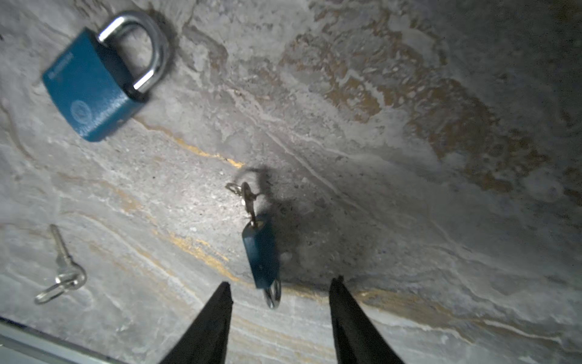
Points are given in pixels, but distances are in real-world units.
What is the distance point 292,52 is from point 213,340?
11.3 cm

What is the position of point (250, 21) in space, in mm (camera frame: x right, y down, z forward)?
(-14, -67, 94)

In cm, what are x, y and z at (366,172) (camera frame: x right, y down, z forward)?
(4.2, -0.2, 10.0)

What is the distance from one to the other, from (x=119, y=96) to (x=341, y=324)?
13.3cm

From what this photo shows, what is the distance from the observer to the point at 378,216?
10.3 cm

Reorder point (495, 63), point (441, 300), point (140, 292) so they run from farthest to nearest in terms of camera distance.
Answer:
point (140, 292) → point (441, 300) → point (495, 63)

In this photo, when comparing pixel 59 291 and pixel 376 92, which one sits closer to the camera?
pixel 376 92

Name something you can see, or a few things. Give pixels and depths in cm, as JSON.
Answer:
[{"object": "loose silver key", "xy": [63, 267], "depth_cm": 13.5}]

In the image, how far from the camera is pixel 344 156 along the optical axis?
0.326ft

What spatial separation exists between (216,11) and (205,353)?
128 mm

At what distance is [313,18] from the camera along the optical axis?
0.297 ft

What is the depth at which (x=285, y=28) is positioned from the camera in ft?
0.304

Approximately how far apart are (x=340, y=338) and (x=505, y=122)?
111 millimetres

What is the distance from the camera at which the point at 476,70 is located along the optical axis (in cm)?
8.6

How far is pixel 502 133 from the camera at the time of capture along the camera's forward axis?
0.292 ft

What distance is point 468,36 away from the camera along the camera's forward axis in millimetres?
84

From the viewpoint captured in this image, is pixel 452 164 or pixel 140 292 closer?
pixel 452 164

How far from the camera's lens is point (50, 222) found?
131 millimetres
